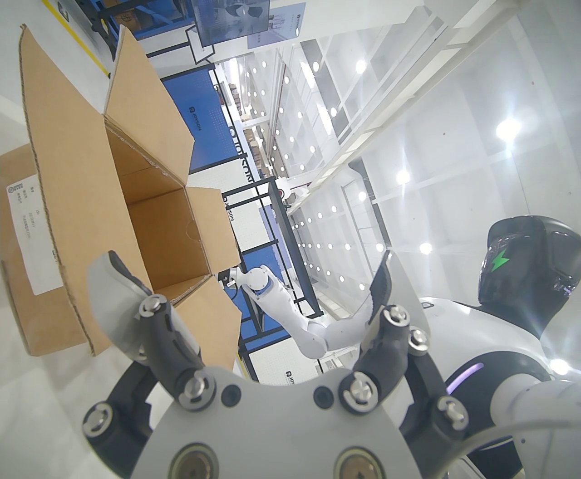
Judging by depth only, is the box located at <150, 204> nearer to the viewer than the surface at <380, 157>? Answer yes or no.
Yes.
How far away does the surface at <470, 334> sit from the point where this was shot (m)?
Looks like 0.360 m.
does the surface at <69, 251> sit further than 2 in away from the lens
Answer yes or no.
Yes.
